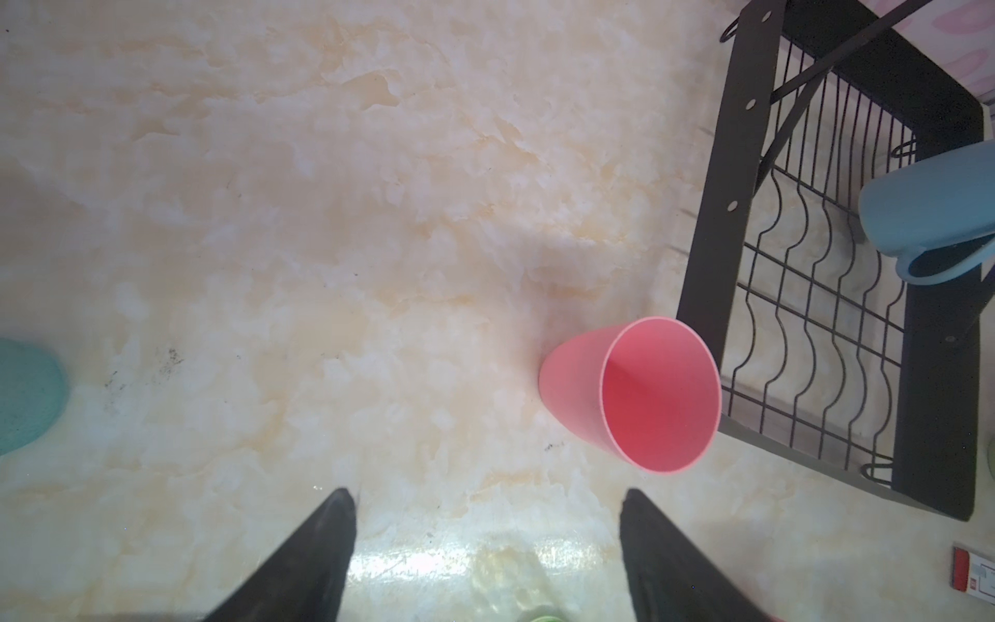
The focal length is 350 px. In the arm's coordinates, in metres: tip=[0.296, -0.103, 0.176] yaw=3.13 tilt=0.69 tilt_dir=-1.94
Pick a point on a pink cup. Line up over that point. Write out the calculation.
Pink cup: pixel (630, 385)
Going straight down, the gripper lands at: (423, 423)
Gap right in the image: about 0.146 m
Gap up in the image: about 0.025 m
Image right, in the arm's axes = (cos(yaw), sin(yaw)) = (cos(3.13), sin(3.13)) = (-1.000, 0.012)
Image up, in the arm's axes = (-sin(yaw), cos(yaw)) = (-0.012, -1.000)
Move = gap right * image right + gap up * image up = 0.146 * (-1.000, 0.012) + 0.025 * (-0.012, -1.000) = (-0.146, -0.023) m
New position = tip + move = (0.296, -0.103) + (-0.146, -0.023) = (0.150, -0.126) m
Distance to move = sqrt((-0.146)^2 + (-0.023)^2) = 0.148 m
Lined up before moving (within 0.02 m)? 0.148 >= 0.02, so no
